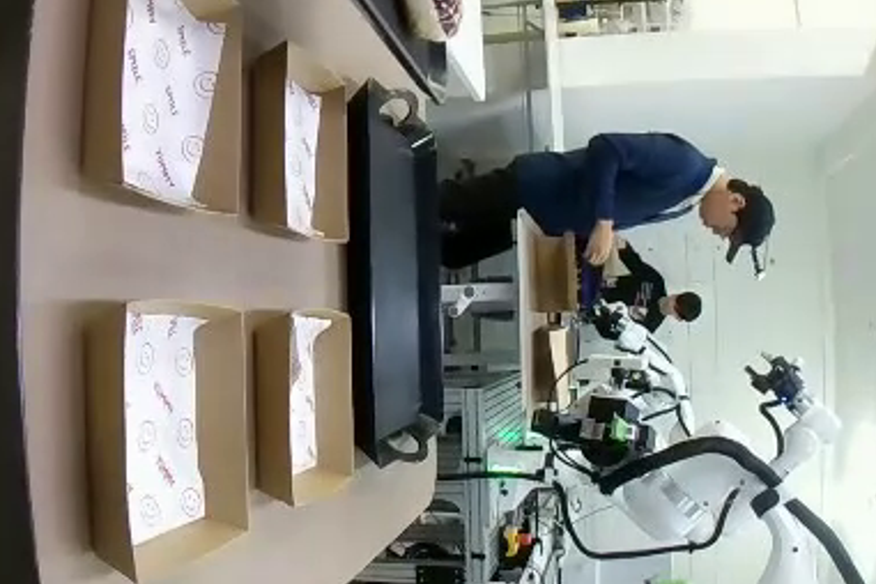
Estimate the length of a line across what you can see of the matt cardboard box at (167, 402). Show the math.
Actual size ≈ 16.1 cm
Edge pixels: (165, 301), (172, 570)
Size in pixels = √((172 - 165)² + (570 - 301)²) = 269 px
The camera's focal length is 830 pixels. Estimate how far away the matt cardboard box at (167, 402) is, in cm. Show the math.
Depth = focal length × actual size / size in pixels = 830 × 16.1 / 269 = 49.7 cm
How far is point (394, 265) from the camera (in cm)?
88.9
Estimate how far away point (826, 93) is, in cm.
414.1
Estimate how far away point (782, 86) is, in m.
4.149
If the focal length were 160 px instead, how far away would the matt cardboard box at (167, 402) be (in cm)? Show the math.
Depth = focal length × actual size / size in pixels = 160 × 16.1 / 269 = 9.6 cm
